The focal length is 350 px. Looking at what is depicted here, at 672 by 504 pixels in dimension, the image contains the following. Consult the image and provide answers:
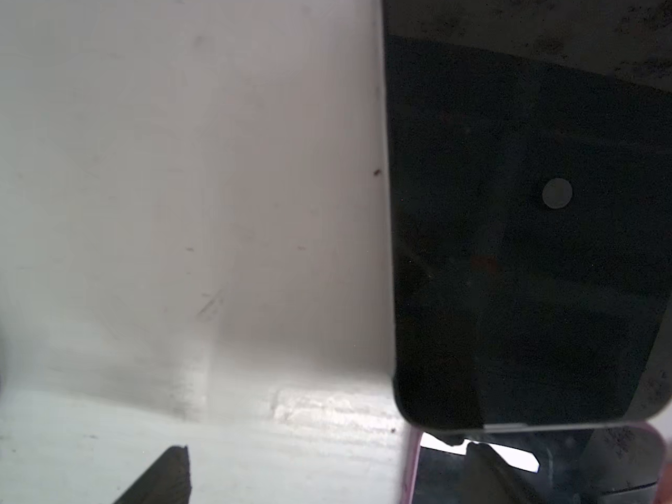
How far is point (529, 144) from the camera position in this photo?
8.8 centimetres

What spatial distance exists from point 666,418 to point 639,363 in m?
0.03

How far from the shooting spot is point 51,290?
96 millimetres

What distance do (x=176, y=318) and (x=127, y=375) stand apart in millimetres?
23

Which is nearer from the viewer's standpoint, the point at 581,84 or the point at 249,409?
the point at 581,84

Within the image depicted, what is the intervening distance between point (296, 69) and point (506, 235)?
0.215ft

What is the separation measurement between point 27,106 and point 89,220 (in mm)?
28

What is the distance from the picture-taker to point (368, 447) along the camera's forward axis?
11.0 centimetres

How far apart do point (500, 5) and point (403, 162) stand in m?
0.04

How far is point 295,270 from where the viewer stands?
0.319ft

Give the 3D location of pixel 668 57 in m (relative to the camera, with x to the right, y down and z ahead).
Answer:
(0.077, -0.042, 0.085)

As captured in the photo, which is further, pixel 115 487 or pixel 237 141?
pixel 115 487

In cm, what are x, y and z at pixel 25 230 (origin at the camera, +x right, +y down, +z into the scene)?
(-8.2, -0.5, 9.2)

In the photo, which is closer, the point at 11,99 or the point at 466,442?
the point at 11,99

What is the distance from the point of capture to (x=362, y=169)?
0.09 metres

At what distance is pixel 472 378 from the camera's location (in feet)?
0.33

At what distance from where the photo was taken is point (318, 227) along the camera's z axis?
95 millimetres

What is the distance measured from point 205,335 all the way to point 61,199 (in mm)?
49

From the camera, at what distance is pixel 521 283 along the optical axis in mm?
96

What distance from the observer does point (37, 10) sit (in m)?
0.08

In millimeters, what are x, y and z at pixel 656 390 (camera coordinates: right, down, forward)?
(95, 39, 105)
